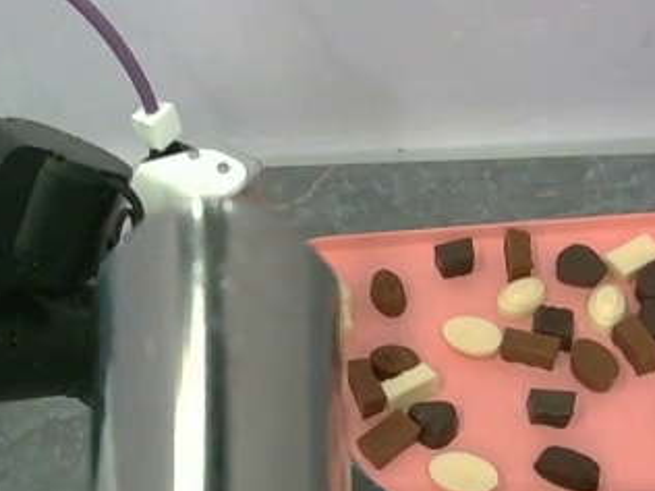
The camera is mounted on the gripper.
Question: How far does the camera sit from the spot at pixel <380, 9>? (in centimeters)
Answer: 62.5 centimeters.

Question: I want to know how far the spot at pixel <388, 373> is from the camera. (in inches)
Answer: 21.0 inches.

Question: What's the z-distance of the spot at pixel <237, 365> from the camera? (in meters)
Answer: 0.076 meters.

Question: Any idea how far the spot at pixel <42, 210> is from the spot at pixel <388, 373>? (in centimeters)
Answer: 29.1 centimeters.

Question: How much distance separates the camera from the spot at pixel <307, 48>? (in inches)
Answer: 25.8 inches.

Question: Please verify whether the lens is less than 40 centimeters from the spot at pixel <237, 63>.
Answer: No.

